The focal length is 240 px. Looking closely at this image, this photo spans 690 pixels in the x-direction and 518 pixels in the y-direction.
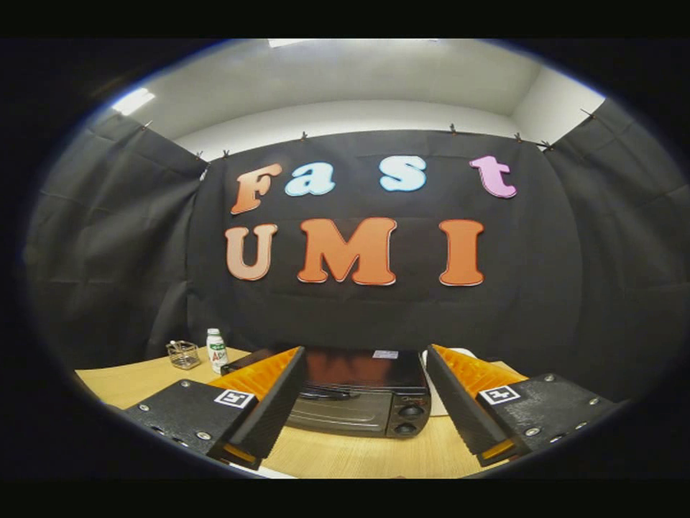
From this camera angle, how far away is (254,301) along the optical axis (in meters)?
1.05

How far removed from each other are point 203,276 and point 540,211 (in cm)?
174.1

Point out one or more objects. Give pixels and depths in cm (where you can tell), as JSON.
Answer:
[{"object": "dark handle", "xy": [325, 394]}, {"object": "white bottle", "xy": [217, 350], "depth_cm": 62.6}, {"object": "worktop", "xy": [360, 457]}, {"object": "small clear container", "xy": [182, 354]}]

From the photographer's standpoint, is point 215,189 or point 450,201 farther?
point 215,189

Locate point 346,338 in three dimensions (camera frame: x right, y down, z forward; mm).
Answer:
(3, 368, 906)

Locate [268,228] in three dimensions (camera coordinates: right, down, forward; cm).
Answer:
(-36.0, -16.5, 105.8)

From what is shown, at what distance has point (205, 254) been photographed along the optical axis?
46.50 inches

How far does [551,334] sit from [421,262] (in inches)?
26.93

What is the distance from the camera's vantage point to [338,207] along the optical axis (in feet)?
3.17

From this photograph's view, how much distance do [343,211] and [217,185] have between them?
2.840 ft

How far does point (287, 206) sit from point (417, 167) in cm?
60.7

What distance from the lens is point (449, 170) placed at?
2.823 feet

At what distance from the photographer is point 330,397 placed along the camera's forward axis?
339mm

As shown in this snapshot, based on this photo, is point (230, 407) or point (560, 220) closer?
point (230, 407)

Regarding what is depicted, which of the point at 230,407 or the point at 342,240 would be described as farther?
the point at 342,240

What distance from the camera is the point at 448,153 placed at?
0.87 metres

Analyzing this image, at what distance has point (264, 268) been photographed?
104.4 centimetres

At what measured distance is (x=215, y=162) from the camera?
1.27m
